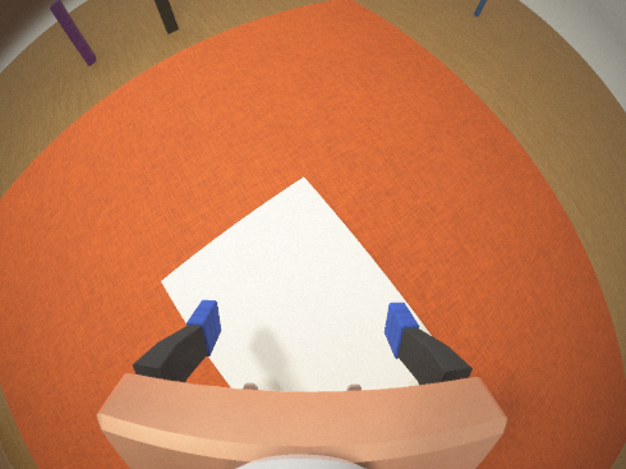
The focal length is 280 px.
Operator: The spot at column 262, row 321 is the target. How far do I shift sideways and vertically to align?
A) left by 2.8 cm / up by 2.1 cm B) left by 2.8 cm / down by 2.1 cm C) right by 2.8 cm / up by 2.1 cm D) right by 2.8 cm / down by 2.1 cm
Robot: B) left by 2.8 cm / down by 2.1 cm
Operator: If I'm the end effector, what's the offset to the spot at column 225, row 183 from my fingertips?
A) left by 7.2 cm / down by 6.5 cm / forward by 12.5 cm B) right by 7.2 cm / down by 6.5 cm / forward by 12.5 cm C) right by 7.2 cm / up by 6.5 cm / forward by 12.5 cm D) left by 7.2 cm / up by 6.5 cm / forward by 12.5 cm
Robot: D) left by 7.2 cm / up by 6.5 cm / forward by 12.5 cm
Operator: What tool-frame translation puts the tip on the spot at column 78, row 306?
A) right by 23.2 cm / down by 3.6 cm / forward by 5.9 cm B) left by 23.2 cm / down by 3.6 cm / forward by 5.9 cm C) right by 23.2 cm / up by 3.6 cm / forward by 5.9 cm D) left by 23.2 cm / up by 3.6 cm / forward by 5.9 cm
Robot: B) left by 23.2 cm / down by 3.6 cm / forward by 5.9 cm
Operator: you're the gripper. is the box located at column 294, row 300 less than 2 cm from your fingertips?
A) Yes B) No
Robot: B) No
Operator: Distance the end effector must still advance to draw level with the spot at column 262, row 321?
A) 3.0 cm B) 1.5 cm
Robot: A) 3.0 cm
